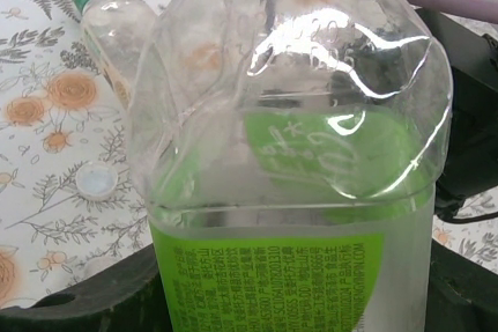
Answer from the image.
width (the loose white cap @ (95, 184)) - 3 centimeters.
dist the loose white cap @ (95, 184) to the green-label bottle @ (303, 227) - 33 centimeters.
